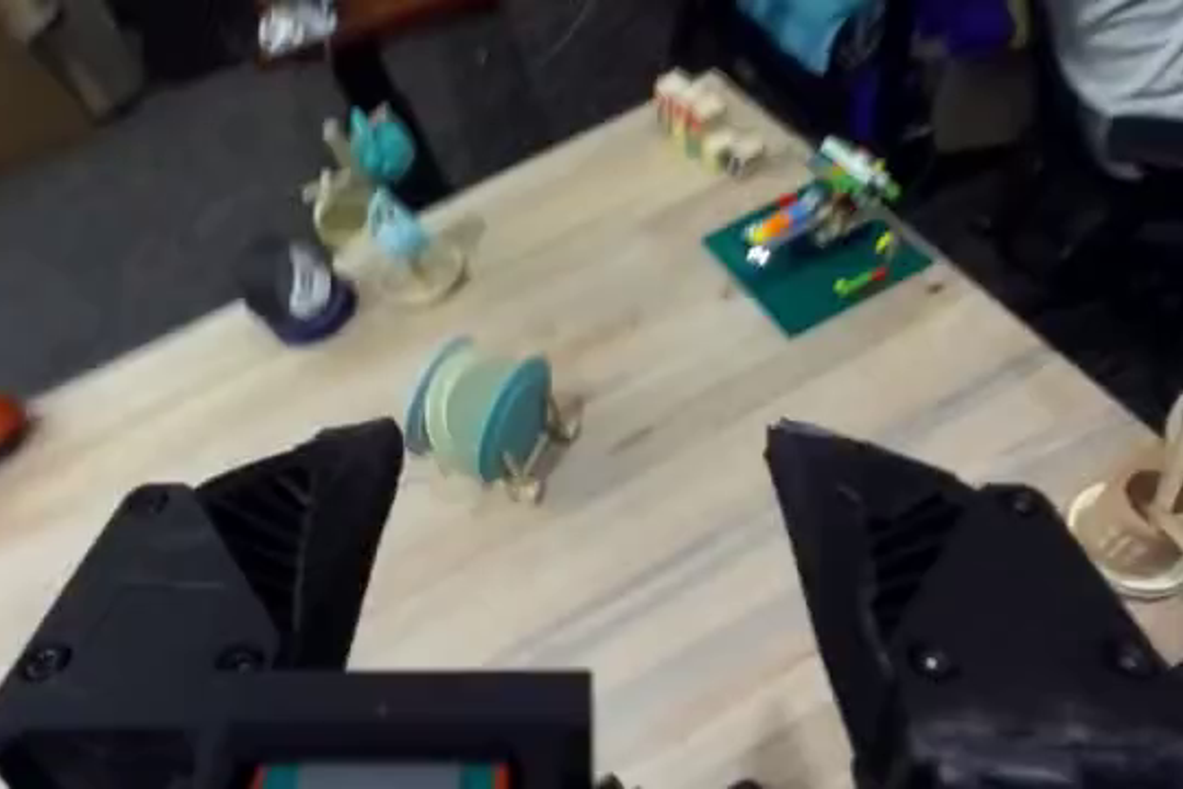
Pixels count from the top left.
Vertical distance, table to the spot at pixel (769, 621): 0.0 cm
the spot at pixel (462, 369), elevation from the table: 11.5 cm
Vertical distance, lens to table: 59.0 cm
